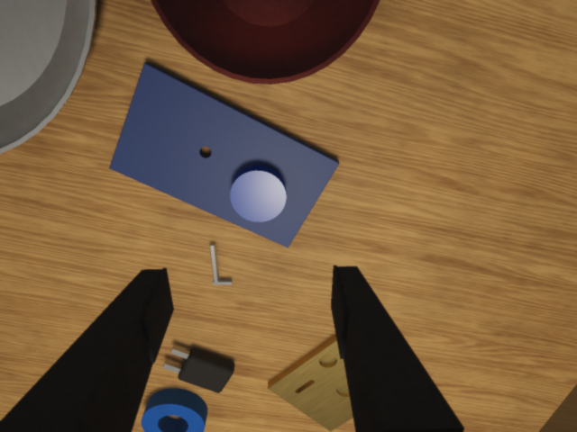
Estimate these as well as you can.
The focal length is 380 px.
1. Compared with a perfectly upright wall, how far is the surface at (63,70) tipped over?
54 deg.
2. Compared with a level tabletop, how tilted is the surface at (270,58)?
54 deg.
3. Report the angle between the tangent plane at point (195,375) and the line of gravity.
90 deg.
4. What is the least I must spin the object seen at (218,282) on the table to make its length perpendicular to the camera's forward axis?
90 deg.
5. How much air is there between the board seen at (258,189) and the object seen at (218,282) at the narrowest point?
2.7 centimeters.
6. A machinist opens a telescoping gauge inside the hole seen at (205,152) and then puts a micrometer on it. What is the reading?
0.9 centimeters.
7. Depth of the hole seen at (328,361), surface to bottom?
0.5 centimeters.
